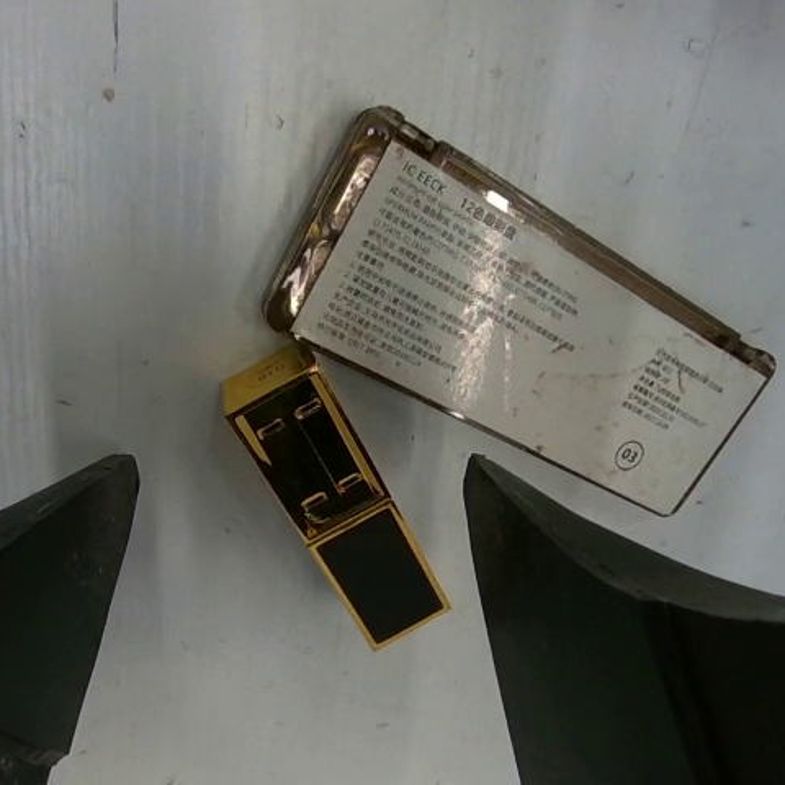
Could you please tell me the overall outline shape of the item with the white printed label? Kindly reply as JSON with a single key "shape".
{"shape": "rectangle"}
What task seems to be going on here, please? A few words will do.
Picking up cosmetic items
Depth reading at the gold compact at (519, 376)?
153 mm, roughly.
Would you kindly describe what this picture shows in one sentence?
Two dark gripper jaws reach over a pale surface on which a small gold and black case lies beside a flat case with a white printed label.
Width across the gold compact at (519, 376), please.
About 51 mm, judging by the image.
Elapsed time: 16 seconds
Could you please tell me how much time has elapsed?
The elapsed time is 16 seconds.
